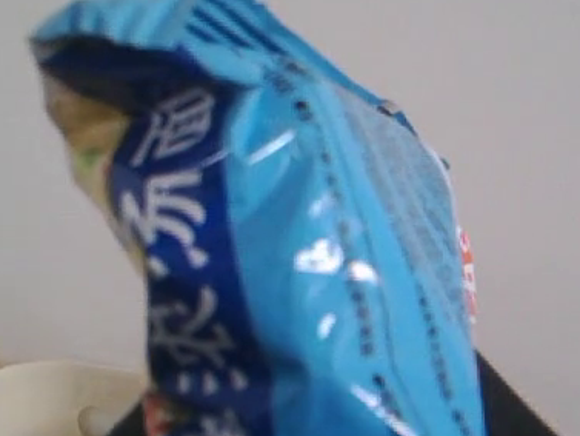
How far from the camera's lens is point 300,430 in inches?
2.78

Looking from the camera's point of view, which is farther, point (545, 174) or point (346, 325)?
point (545, 174)

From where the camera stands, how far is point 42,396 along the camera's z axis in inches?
17.89

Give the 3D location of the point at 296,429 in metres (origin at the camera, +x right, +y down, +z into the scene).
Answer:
(0.001, 0.019, 0.071)

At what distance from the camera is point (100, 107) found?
79mm

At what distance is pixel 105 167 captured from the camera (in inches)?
3.07

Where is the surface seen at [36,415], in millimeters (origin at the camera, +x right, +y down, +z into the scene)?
(-146, 114, 456)

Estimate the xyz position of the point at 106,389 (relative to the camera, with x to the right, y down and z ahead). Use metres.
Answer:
(-0.106, 0.099, 0.452)

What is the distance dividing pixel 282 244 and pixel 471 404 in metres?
0.030

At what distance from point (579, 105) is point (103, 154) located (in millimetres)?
285

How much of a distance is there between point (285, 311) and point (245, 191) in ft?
0.039

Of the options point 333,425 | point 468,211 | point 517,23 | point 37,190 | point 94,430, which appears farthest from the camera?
point 94,430

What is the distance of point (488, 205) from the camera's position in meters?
0.349

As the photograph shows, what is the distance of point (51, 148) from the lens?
420 mm

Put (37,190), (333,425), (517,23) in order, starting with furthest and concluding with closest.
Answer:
(37,190)
(517,23)
(333,425)

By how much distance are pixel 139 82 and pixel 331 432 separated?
38 mm

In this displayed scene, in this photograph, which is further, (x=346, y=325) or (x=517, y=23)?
(x=517, y=23)

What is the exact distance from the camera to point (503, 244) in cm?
35.2

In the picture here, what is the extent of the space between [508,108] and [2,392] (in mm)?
317

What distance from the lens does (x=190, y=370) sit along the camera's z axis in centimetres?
7.5

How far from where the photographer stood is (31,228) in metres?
0.443

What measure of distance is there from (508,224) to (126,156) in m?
0.297
